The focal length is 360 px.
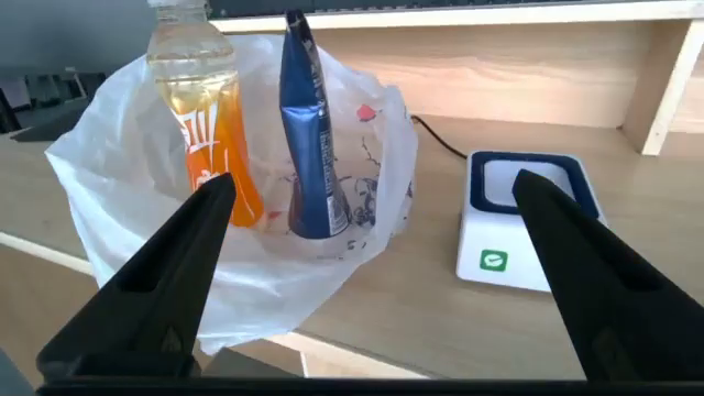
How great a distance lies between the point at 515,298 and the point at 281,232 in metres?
0.220

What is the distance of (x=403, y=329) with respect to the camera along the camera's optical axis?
0.856 ft

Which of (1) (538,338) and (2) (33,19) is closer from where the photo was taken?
(1) (538,338)

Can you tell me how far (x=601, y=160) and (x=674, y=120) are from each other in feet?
0.529

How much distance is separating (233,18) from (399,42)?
11.34 inches

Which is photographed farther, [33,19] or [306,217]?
[33,19]

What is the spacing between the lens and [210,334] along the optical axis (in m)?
0.198

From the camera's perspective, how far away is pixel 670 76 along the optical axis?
0.443 metres

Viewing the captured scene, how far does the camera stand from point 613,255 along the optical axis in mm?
86

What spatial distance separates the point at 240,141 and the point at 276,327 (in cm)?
17.7

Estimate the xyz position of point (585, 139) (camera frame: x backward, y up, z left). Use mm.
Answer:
(-535, 87, -351)

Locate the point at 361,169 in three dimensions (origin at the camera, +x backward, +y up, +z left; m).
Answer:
(-0.442, 0.034, -0.013)

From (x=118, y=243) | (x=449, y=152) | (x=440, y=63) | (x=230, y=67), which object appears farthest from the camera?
(x=440, y=63)

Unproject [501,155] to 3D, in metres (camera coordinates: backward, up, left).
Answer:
(-0.339, 0.039, -0.141)

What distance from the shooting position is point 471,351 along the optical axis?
9.59 inches

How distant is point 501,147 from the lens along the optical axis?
1.728ft

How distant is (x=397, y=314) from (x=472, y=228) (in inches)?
3.40

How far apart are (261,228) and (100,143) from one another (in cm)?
14.9

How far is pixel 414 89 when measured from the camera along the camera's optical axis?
651mm

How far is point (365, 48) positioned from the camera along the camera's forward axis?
0.642 meters

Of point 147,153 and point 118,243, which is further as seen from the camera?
point 147,153

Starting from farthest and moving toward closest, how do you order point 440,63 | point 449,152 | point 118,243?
point 440,63
point 449,152
point 118,243

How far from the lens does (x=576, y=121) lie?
22.77 inches
